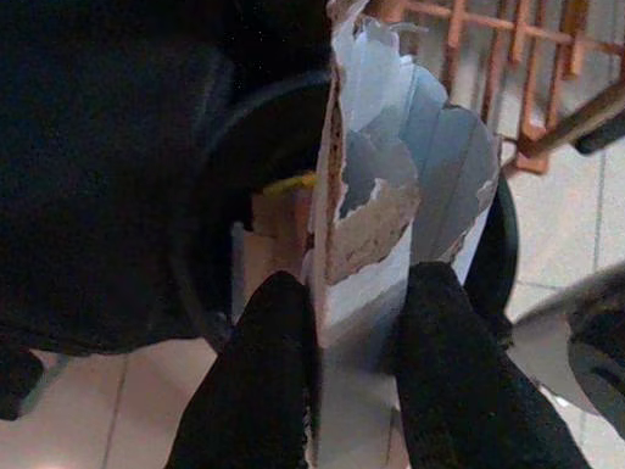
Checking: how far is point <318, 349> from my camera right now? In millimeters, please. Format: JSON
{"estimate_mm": 76}
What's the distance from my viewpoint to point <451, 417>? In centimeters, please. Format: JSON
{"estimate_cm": 6.1}
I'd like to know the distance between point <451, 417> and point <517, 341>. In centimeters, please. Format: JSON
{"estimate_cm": 34.3}
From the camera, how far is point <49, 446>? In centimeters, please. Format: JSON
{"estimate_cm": 55.4}
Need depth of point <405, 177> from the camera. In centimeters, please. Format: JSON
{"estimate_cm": 6.8}
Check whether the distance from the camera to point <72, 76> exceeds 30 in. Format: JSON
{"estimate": false}
